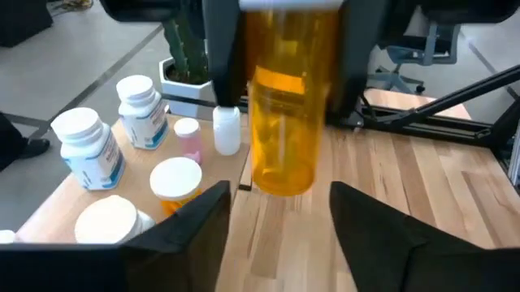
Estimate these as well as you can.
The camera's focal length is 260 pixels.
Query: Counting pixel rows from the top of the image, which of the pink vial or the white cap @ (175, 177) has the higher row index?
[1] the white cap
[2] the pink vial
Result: [1] the white cap
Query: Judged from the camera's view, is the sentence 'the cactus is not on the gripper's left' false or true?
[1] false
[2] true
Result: [1] false
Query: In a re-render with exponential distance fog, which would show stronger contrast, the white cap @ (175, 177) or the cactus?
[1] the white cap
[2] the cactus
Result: [1] the white cap
